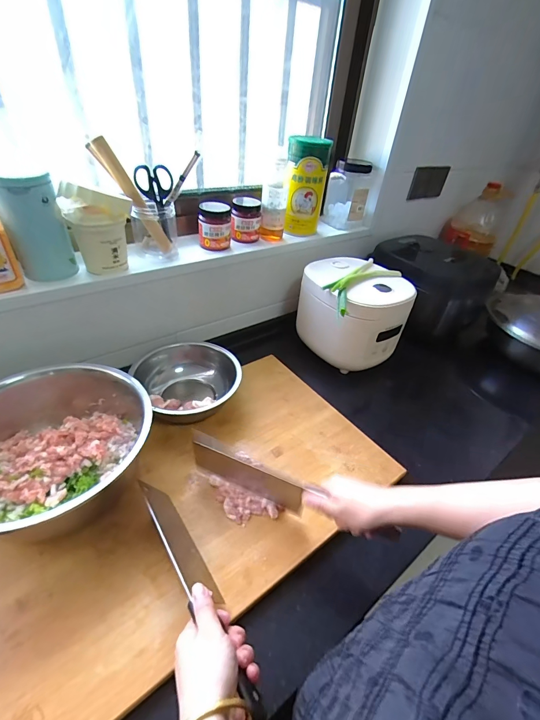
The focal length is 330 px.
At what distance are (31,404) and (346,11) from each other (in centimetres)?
96.9

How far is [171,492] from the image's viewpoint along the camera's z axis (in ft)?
1.679

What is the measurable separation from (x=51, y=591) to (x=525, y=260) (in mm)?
1670

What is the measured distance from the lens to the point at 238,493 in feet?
1.657

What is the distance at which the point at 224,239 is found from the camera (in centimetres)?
71.0

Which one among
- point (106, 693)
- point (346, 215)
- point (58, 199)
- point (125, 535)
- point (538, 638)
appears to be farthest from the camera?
point (346, 215)

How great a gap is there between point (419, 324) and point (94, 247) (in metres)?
0.761

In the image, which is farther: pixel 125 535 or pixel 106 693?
pixel 125 535

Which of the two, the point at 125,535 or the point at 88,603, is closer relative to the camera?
the point at 88,603

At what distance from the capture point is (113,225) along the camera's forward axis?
550 millimetres

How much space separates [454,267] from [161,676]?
95.7cm

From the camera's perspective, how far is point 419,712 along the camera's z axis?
14.4 centimetres

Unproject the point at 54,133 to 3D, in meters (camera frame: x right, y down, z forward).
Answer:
(-0.478, -0.501, 0.738)

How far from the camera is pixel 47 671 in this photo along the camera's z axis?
34.6 centimetres

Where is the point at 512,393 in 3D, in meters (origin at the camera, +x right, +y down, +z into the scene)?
(0.648, 0.090, 0.890)

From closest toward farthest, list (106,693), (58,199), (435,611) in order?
1. (435,611)
2. (106,693)
3. (58,199)

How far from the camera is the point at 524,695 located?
132 millimetres

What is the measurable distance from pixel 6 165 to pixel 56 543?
834 mm

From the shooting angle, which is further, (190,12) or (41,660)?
(190,12)

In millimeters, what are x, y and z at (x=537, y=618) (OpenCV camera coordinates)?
(120, 115, 149)

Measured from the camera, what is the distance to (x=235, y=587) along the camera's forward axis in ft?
1.361

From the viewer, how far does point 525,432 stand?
0.800 meters

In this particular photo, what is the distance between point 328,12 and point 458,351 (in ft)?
2.848
